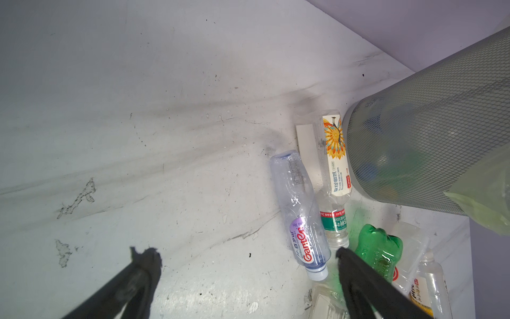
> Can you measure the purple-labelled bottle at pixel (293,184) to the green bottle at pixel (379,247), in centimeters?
18.2 centimeters
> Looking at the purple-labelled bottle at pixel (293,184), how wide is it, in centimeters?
5.1 centimeters
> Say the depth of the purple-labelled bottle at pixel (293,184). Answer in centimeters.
25.6 centimeters
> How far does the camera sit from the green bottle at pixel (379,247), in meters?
0.289 meters
